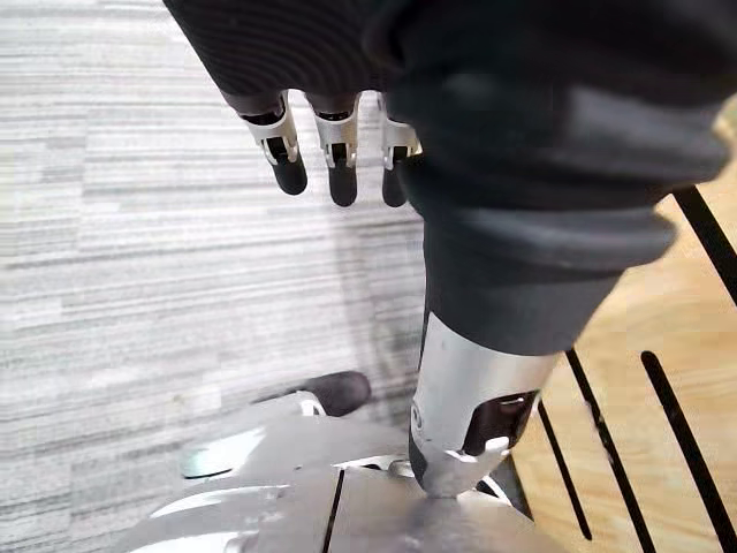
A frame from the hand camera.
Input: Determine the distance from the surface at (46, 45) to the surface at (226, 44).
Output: 102.2 centimetres.
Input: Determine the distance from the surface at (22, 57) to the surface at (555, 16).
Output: 108.9 centimetres.
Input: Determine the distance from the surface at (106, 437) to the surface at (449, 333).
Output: 65.3 centimetres.
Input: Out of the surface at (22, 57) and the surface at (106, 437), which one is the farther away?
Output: The surface at (22, 57).
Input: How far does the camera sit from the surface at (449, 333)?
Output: 7.9 centimetres.
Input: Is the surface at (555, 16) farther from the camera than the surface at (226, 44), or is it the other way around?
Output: The surface at (226, 44).
